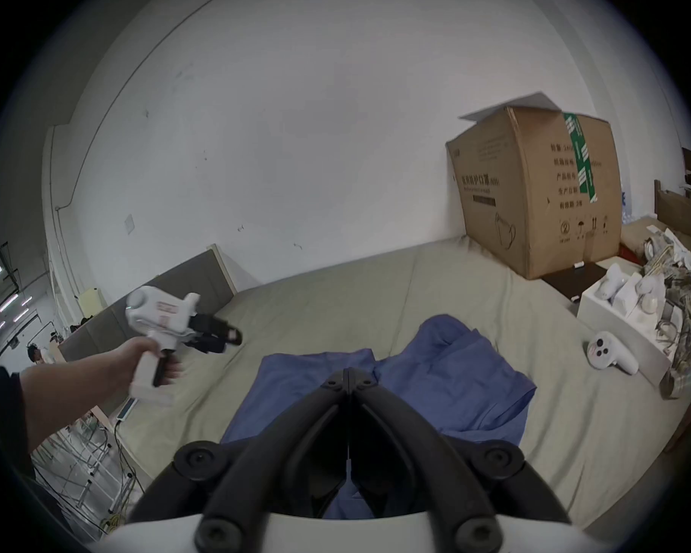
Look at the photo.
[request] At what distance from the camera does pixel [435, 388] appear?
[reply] 11.8 inches
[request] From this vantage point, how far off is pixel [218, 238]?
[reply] 50.0 inches
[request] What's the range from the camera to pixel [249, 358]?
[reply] 22.2 inches
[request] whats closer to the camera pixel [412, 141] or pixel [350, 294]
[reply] Pixel [350, 294]
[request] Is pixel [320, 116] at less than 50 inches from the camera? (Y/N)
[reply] Y
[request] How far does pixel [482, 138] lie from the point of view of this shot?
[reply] 20.3 inches
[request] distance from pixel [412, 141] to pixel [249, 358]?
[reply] 45.0 inches
